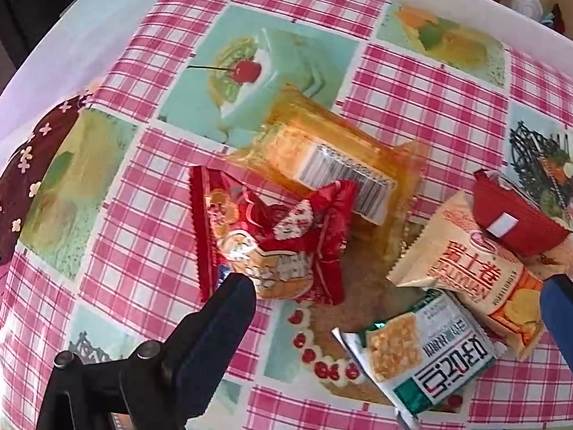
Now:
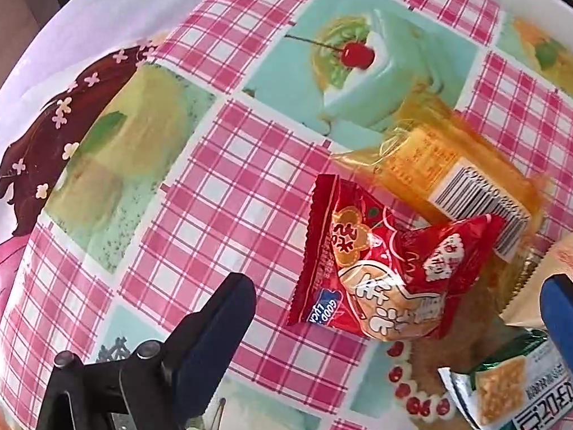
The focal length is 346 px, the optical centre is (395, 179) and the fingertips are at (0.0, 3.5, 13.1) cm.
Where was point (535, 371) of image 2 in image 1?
[429, 328]
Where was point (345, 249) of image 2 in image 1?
[218, 223]
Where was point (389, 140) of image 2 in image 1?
[257, 135]
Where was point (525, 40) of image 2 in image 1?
[408, 26]
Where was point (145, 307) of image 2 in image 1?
[98, 303]
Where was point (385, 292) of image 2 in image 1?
[248, 253]
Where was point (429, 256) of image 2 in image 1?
[280, 220]
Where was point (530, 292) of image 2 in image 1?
[418, 253]
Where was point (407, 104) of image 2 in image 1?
[270, 103]
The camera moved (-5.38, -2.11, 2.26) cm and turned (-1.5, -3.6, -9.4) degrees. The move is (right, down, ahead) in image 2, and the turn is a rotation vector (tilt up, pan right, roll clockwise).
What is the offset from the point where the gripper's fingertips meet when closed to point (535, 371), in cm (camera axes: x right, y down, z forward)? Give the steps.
In image 1: (429, 328)
Lens distortion: too large to triangulate
Depth ≈ 14.2 cm
Right of the camera ≈ 6.9 cm
Down from the camera ≈ 9.6 cm
From the fingertips = (right, down, depth) - fingertips = (6.9, 9.6, 14.2) - (0.0, 3.5, 13.1) = (6.9, 6.1, 1.1) cm
Is that point where the fingertips would close? no
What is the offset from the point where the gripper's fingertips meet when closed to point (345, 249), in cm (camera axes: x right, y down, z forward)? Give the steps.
In image 1: (218, 223)
Lens distortion: too large to triangulate
Depth ≈ 12.2 cm
Right of the camera = (x - centre x) * depth / focal length = (345 - 395) * 12.2 / 346 = -1.8 cm
Down from the camera = (y - centre y) * depth / focal length = (249 - 179) * 12.2 / 346 = 2.5 cm
From the fingertips = (right, down, depth) - fingertips = (-1.8, 2.5, 12.2) - (0.0, 3.5, 13.1) = (-1.8, -1.0, -0.9) cm
Is that point where the fingertips would close? maybe
